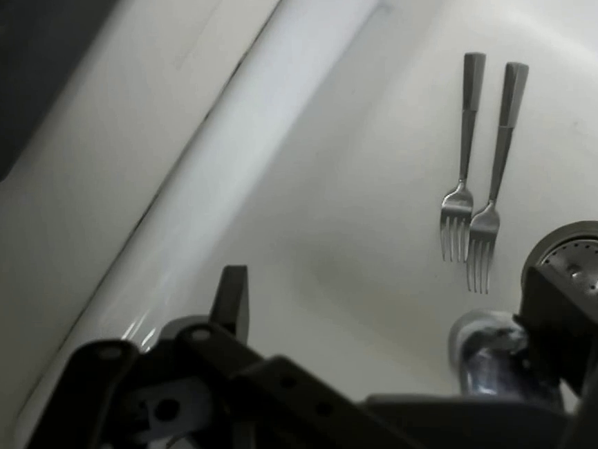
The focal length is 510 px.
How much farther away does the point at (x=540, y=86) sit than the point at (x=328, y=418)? I'd say 0.371 m.
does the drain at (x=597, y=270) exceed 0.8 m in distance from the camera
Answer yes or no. No
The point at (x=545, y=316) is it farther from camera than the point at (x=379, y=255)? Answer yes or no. No
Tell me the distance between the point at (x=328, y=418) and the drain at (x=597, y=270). About 0.471 m, straight-line.
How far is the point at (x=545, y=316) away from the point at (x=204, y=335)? About 0.096 m apart.
